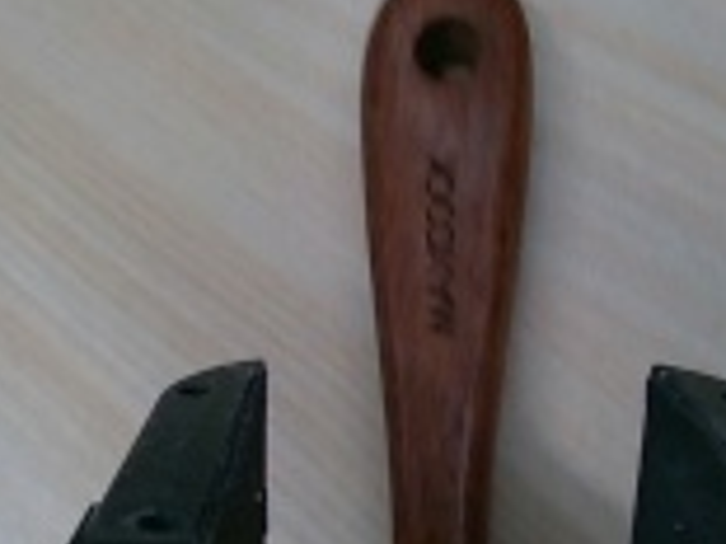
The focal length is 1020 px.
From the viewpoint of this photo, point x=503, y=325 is 0.137 metres away.
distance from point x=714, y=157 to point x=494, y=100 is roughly 0.034 metres
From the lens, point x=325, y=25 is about 0.166 metres away.
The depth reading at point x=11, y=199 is 0.165 metres.
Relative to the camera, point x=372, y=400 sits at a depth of 0.146 metres.
